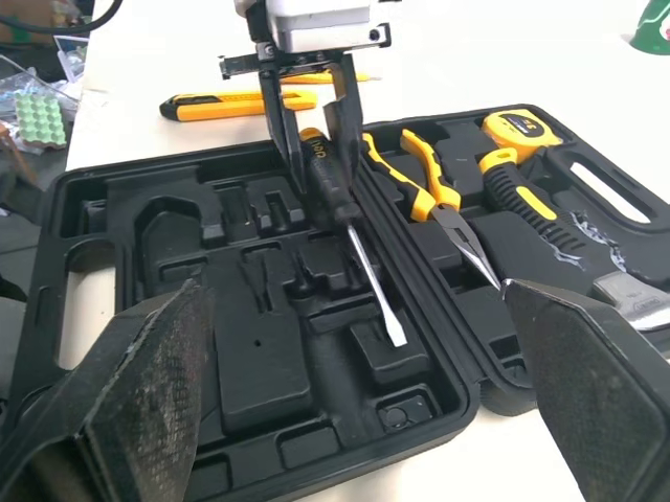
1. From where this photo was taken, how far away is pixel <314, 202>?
It's 0.263m away.
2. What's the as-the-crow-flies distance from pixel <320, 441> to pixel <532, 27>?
~0.658m
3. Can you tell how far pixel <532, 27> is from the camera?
That's 0.603m.
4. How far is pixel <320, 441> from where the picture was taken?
Around 0.180m.
